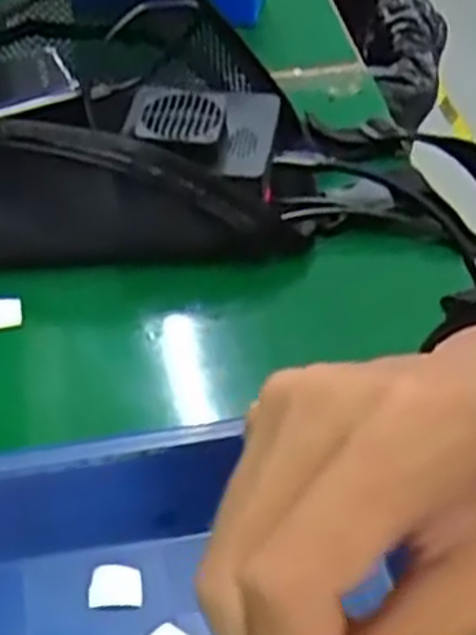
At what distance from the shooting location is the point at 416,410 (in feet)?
0.566

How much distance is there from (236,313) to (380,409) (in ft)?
0.867

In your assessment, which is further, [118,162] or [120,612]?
[118,162]

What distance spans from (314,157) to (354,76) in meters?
0.129

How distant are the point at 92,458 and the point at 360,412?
0.562 ft

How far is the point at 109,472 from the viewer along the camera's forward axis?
32.7 centimetres

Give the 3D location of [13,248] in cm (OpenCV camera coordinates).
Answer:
(-11.3, -3.4, 44.1)

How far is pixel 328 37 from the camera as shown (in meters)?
0.731

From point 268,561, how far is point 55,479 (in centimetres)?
17.9

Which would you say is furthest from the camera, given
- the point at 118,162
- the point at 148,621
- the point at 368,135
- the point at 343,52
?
the point at 343,52

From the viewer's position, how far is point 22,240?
439 mm

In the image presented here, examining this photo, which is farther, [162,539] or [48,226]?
[48,226]

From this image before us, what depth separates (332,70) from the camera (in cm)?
58.8

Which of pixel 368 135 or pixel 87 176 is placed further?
pixel 368 135

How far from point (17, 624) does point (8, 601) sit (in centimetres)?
1.1

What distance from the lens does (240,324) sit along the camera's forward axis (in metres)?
0.438

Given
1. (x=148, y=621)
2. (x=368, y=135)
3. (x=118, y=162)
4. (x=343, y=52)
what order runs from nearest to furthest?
1. (x=148, y=621)
2. (x=118, y=162)
3. (x=368, y=135)
4. (x=343, y=52)

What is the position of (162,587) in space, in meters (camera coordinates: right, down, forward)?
(-0.028, 0.102, 0.321)

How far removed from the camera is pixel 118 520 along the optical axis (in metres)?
0.332

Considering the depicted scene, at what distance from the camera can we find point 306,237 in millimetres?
458

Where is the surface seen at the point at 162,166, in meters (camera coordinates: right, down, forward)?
(-0.036, -0.071, 0.429)

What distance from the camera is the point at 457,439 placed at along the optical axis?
17.2 cm

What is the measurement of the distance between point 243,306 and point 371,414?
10.48 inches
